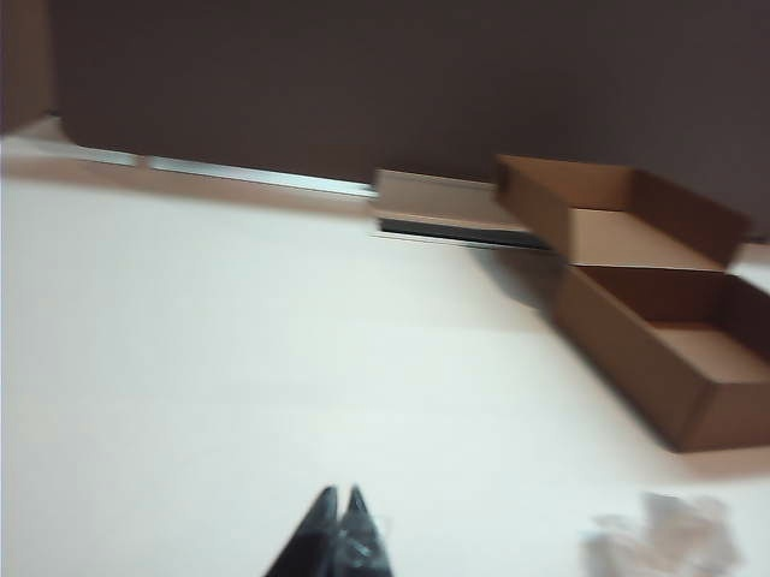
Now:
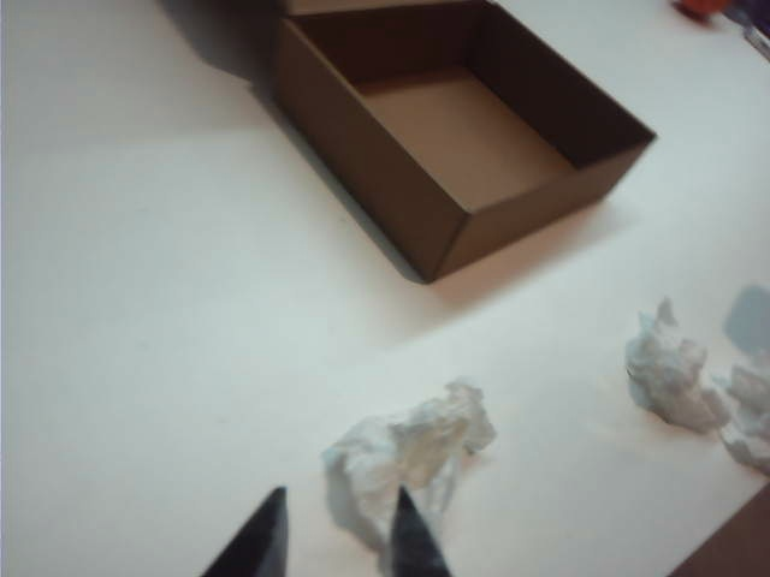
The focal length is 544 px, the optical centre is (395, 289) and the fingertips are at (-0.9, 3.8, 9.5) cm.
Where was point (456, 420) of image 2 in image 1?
[699, 517]
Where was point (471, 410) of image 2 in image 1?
[715, 517]
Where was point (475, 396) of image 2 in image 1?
[721, 510]
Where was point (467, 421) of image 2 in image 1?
[711, 525]
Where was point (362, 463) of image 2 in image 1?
[619, 537]
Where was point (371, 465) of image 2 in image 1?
[625, 539]
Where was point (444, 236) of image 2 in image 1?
[690, 399]
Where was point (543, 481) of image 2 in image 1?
out of view
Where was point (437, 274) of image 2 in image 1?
[687, 444]
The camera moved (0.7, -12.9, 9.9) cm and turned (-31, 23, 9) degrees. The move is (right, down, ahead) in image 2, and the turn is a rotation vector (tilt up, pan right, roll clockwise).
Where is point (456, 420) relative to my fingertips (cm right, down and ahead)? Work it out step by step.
In image 1: (699, 517)
Lens distortion: small
With the camera's turn undone = (699, 517) rotated by (31, -23, -9) degrees = (448, 173)
Parallax in y = 173 - 420 = -247 px
Pixels from centre = 173 - 289 = -116 px
Depth = (focal length * move down - pixels from centre * move ahead) / parallax = (544 * (-12.9) - (-116) * 9.9) / (-247) = (-7017.6 - (-1148.4)) / (-247) = -5869.2 / (-247) = 23.8 cm
Right of the camera = (x - centre x) * depth / focal length = (456 - 395) * 23.8 / 544 = 2.7 cm
Down from the camera = (y - centre y) * depth / focal length = (420 - 289) * 23.8 / 544 = 5.7 cm
From the fingertips = (right, down, depth) - fingertips = (2.7, 5.7, 23.8) - (-0.9, 3.8, 9.5) = (3.6, 1.9, 14.3) cm
Between the fingers? no
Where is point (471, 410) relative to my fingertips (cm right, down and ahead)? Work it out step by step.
In image 1: (715, 517)
Lens distortion: small
With the camera's turn undone = (715, 517) rotated by (31, -23, -9) degrees = (459, 171)
Parallax in y = 171 - 410 = -239 px
Pixels from centre = 171 - 289 = -118 px
Depth = (focal length * move down - pixels from centre * move ahead) / parallax = (544 * (-12.9) - (-118) * 9.9) / (-239) = (-7017.6 - (-1168.2)) / (-239) = -5849.4 / (-239) = 24.5 cm
Right of the camera = (x - centre x) * depth / focal length = (471 - 395) * 24.5 / 544 = 3.4 cm
Down from the camera = (y - centre y) * depth / focal length = (410 - 289) * 24.5 / 544 = 5.4 cm
From the fingertips = (right, down, depth) - fingertips = (3.4, 5.4, 24.5) - (-0.9, 3.8, 9.5) = (4.3, 1.6, 15.0) cm
Between the fingers? no
